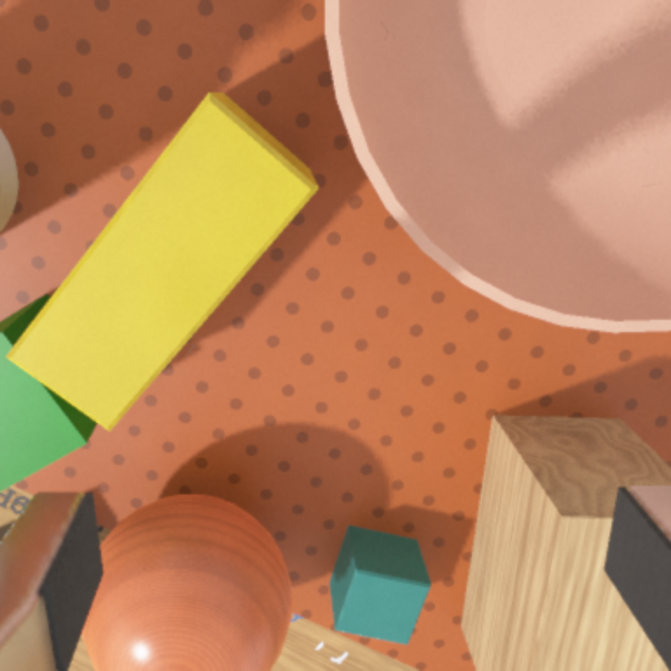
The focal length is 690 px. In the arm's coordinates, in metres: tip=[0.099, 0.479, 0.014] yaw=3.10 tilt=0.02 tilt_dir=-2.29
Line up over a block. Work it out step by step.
Block: at (165, 261)
Spot straight below the gripper: (314, 320)
Error right in the image ≈ -0.039 m
Error up in the image ≈ 0.032 m
Image right, in the arm's axes = (cos(yaw), sin(yaw)) = (cos(3.10), sin(3.10)) = (-0.999, 0.042)
Image up, in the arm's axes = (-sin(yaw), cos(yaw)) = (-0.042, -0.999)
Move = error right * image right + error up * image up = -0.039 * (-0.999, 0.042) + 0.032 * (-0.042, -0.999) = (0.038, -0.034) m
Goal = tip + move = (0.099, 0.479) + (0.038, -0.034) = (0.137, 0.445) m
Length of the move = sqrt(0.038^2 + (-0.034)^2) = 0.051 m
Lined up before the move (within 0.02 m)? 0.051 >= 0.02, so no
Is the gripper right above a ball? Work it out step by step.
Ball: at (189, 591)
Spot straight below the gripper: (314, 320)
Error right in the image ≈ -0.038 m
Error up in the image ≈ -0.060 m
Image right, in the arm's axes = (cos(yaw), sin(yaw)) = (cos(3.10), sin(3.10)) = (-0.999, 0.042)
Image up, in the arm's axes = (-sin(yaw), cos(yaw)) = (-0.042, -0.999)
Move = error right * image right + error up * image up = -0.038 * (-0.999, 0.042) + (-0.060) * (-0.042, -0.999) = (0.040, 0.058) m
Goal = tip + move = (0.099, 0.479) + (0.040, 0.058) = (0.139, 0.537) m
Length of the move = sqrt(0.040^2 + 0.058^2) = 0.070 m
Lined up (within 0.02 m)? 0.070 >= 0.02, so no
